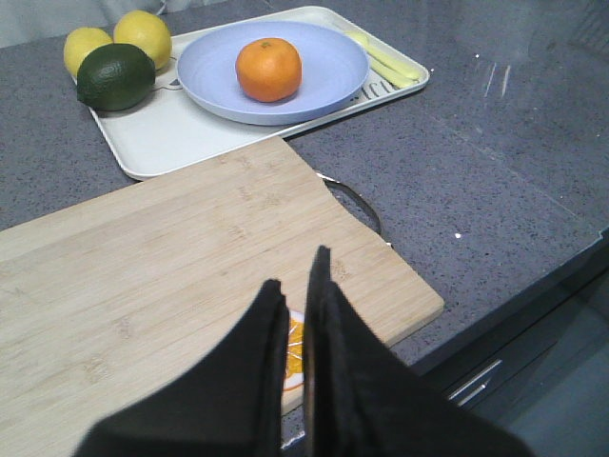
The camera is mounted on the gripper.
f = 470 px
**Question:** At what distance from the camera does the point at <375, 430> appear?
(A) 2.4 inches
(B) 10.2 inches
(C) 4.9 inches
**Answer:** A

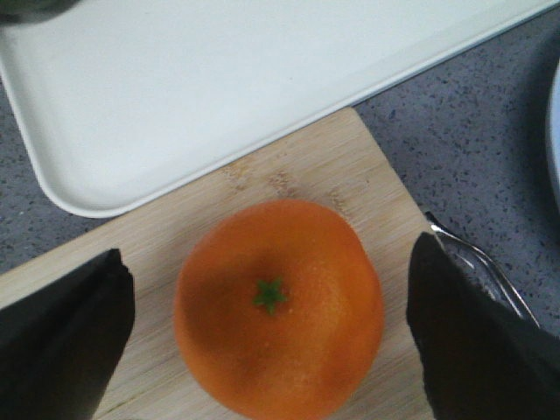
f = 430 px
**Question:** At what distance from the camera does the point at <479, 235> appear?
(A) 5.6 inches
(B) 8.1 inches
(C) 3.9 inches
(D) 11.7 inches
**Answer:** B

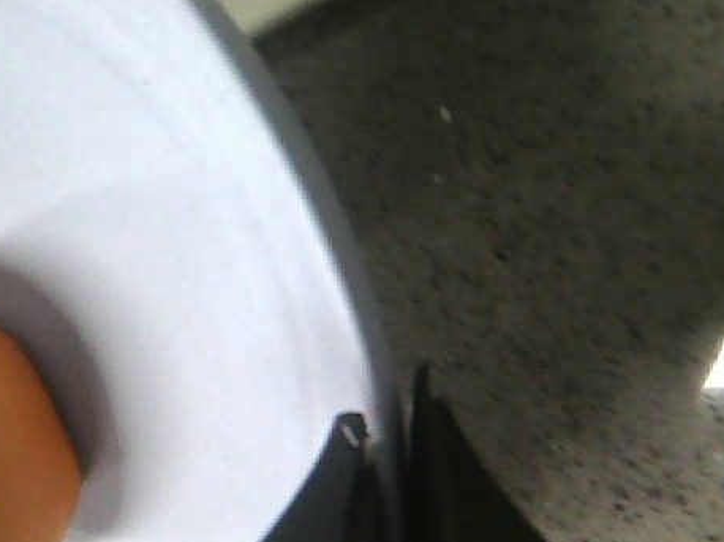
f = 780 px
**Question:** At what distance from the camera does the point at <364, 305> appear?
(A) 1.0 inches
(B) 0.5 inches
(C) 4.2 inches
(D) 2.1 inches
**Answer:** C

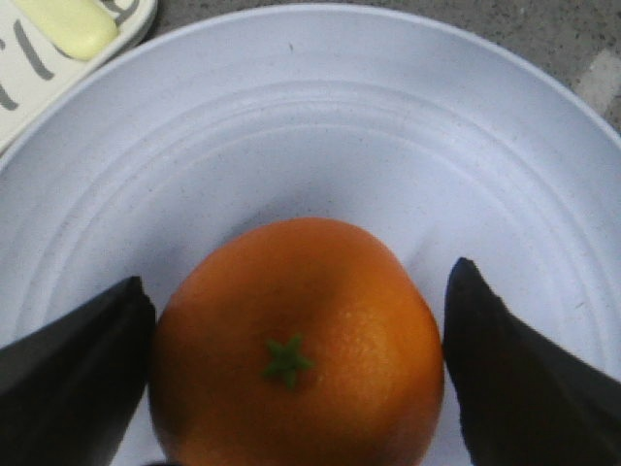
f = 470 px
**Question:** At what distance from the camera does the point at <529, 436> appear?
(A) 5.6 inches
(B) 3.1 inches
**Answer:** B

